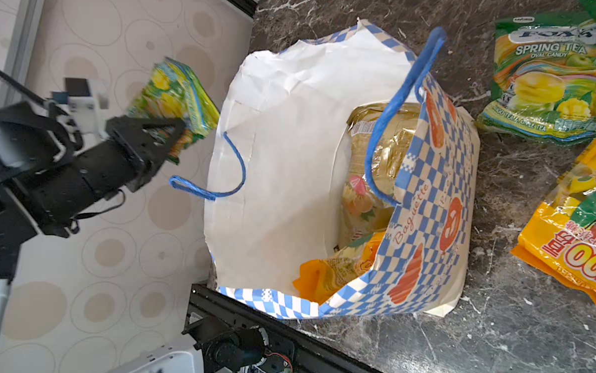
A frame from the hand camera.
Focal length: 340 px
Q: 14 centimetres — is pixel (418,253) closer than that to the camera? Return a boolean.
A: false
Q: dist pixel (513,308) to pixel (468,139)? I need it in cm.
A: 20.2
Q: From the camera, how far is pixel (317,247)? I need it in cm.
A: 51.5
Q: What is the distance between the camera and pixel (580,172)? I need it in cm.
A: 30.7
Q: Please tell me the depth of pixel (513,308) as seen from the camera. I need it in cm.
A: 37.2
Q: Please determine how far apart pixel (580,172) and pixel (418,253) are. I need it in cm.
A: 20.2
Q: For this image, determine the depth of pixel (17,5). I need it in cm.
A: 67.6
Q: What distance is pixel (532,168) from the camera at? I need it in cm.
A: 38.7
